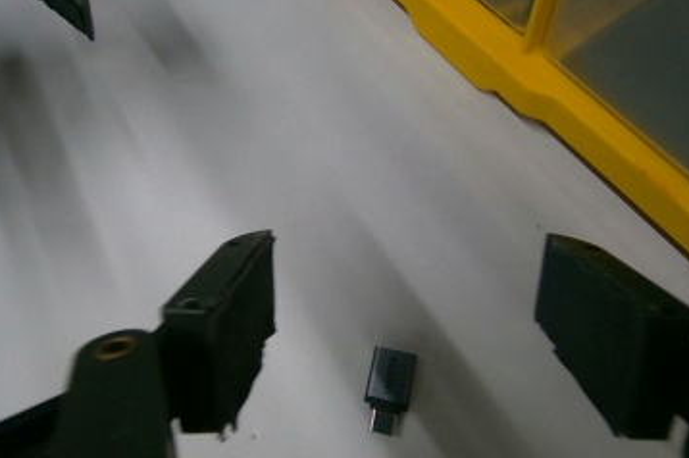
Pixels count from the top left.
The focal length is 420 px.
(1) Please report the distance between the lens and the small dark adapter at (x=391, y=362). Round it.
Solution: approx. 14 centimeters
(2) I'm wondering whether the small dark adapter at (x=391, y=362) is less wide than 3 centimeters.
Solution: yes
